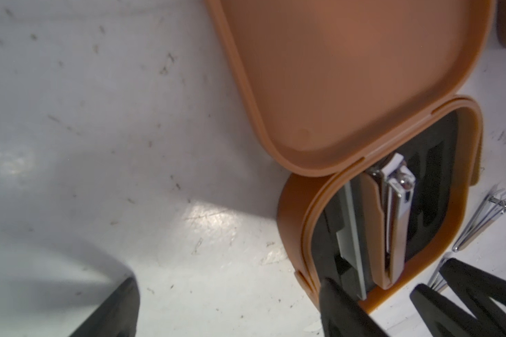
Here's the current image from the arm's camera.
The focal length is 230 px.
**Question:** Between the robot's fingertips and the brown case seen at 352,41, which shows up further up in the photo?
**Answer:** The brown case seen at 352,41.

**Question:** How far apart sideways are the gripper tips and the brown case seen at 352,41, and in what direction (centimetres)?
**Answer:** Right: 4.0 centimeters.

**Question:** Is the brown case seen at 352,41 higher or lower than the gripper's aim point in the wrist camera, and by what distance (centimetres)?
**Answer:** Up: 8.7 centimeters.

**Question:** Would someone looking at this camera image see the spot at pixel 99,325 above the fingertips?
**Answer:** No.

